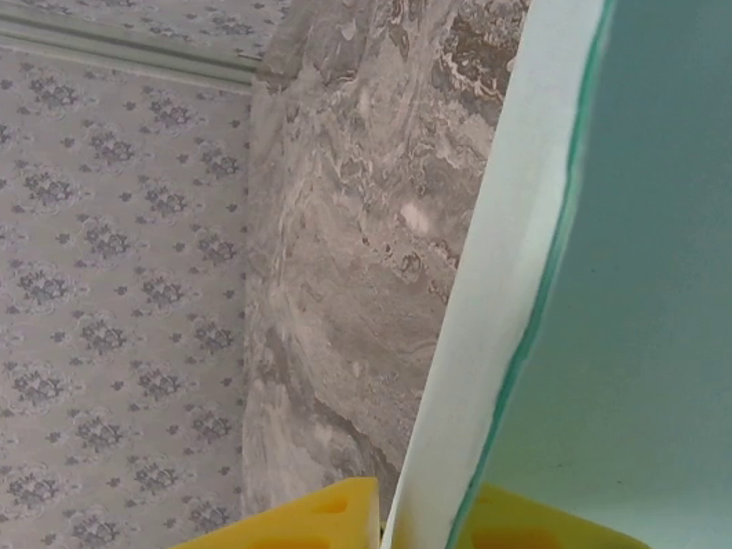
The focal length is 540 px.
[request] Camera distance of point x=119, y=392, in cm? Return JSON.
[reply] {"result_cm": 65.7}
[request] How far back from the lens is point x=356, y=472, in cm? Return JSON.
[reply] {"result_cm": 33.8}
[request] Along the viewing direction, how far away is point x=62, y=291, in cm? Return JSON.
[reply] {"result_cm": 64.6}
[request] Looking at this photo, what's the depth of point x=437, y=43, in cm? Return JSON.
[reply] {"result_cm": 27.0}
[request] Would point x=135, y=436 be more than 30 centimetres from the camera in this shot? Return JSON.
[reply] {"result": true}
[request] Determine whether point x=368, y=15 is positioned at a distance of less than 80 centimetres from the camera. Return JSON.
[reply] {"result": true}
